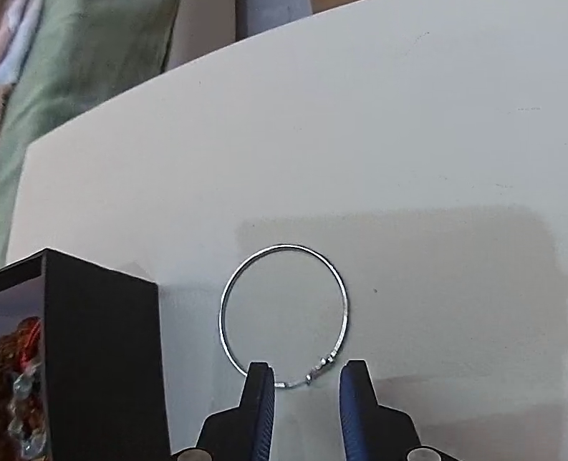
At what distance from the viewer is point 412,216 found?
14.3cm

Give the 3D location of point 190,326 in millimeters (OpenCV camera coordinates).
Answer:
(-37, 38, 170)

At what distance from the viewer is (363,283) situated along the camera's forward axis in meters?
0.144

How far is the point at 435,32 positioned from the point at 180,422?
187 millimetres

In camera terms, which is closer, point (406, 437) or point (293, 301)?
point (406, 437)

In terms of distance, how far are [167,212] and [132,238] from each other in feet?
0.075

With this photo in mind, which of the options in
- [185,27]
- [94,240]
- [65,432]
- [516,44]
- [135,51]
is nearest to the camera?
[65,432]

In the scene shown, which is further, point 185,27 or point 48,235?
point 185,27

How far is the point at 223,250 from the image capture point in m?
0.173

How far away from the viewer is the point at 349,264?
0.148 m

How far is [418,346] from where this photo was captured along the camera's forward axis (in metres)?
0.130

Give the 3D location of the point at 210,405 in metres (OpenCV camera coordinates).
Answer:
(-0.028, 0.065, 0.156)

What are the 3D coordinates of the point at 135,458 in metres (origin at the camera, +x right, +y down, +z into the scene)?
(-0.055, 0.082, 0.138)

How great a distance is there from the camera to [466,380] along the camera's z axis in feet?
0.392

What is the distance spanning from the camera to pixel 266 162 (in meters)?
0.177

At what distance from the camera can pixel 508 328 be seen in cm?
11.9

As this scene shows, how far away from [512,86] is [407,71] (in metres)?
0.041

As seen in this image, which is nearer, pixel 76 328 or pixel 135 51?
pixel 76 328

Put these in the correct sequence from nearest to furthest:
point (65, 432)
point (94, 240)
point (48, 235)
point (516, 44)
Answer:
point (65, 432) → point (516, 44) → point (94, 240) → point (48, 235)

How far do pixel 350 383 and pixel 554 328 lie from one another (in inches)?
2.55

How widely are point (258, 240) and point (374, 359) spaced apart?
0.063 m

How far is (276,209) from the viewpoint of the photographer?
0.168 meters

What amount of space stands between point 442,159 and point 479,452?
0.097 meters
